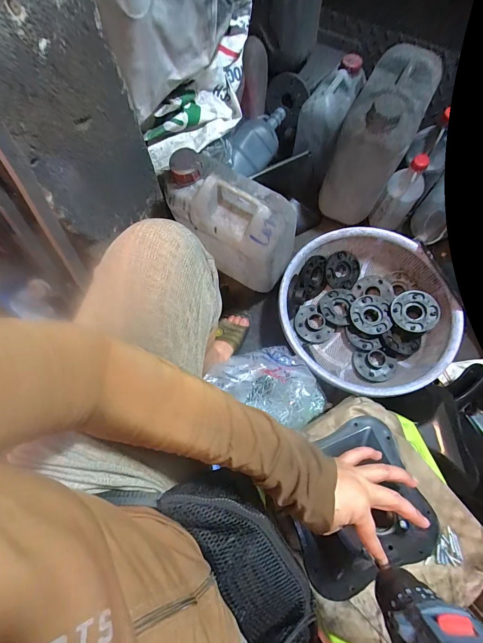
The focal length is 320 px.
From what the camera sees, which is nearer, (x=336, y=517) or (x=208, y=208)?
(x=336, y=517)

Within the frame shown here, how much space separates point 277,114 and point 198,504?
0.940m

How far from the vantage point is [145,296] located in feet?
1.071

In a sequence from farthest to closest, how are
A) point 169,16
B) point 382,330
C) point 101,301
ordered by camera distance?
point 382,330 → point 169,16 → point 101,301

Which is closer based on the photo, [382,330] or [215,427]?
[215,427]

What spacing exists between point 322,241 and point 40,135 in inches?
22.08

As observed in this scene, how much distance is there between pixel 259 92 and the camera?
834 millimetres

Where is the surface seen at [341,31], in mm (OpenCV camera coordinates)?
(252, -734, 803)

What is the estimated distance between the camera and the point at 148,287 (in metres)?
0.327

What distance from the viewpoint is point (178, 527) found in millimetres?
296

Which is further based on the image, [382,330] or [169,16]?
[382,330]

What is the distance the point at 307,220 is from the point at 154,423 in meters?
0.754

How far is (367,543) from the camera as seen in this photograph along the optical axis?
0.310m

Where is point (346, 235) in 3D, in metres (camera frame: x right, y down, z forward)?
(0.245, -0.202, 0.743)

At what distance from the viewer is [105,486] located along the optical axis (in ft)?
0.998

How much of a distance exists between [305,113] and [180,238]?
577 millimetres

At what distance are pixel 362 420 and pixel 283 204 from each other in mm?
363

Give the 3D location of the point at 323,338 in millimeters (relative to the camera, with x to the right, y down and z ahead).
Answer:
(197, 41, 761)

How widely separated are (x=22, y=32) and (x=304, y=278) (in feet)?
2.036

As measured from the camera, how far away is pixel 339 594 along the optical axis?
400 mm

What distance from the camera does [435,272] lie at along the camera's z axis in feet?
2.302

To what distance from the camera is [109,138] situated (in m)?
0.475

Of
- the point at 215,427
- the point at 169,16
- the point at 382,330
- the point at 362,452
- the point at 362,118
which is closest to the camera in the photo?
the point at 215,427
